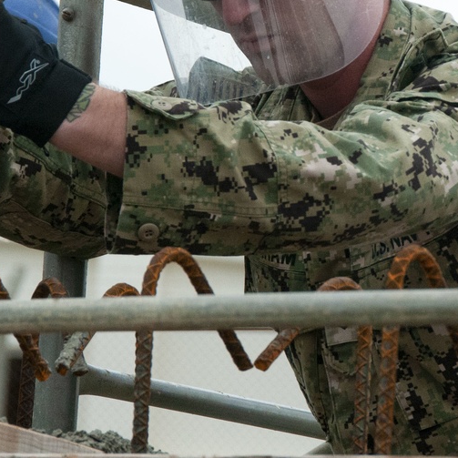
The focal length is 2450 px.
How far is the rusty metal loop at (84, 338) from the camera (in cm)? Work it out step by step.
Edges: (127, 283), (60, 374)
True span ≈ 20.7 cm
Span in pixels = √((127 - 60)² + (374 - 283)²) = 113 px
Depth = focal length × true span / span in pixels = 2450 × 20.7 / 113 = 448.8 cm
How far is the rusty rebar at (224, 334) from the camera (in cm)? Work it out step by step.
Edges: (153, 256), (146, 451)
True span ≈ 32.1 cm
Span in pixels = √((153 - 146)² + (451 - 256)²) = 195 px
Depth = focal length × true span / span in pixels = 2450 × 32.1 / 195 = 403.3 cm
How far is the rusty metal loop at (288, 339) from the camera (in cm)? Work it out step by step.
Edges: (264, 349), (388, 451)
True span ≈ 27.1 cm
Span in pixels = √((388 - 264)² + (451 - 349)²) = 161 px
Depth = focal length × true span / span in pixels = 2450 × 27.1 / 161 = 412.4 cm
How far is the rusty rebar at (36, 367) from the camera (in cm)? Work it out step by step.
Edges: (52, 277), (21, 426)
True span ≈ 30.5 cm
Span in pixels = √((52 - 21)² + (426 - 277)²) = 152 px
Depth = focal length × true span / span in pixels = 2450 × 30.5 / 152 = 491.6 cm
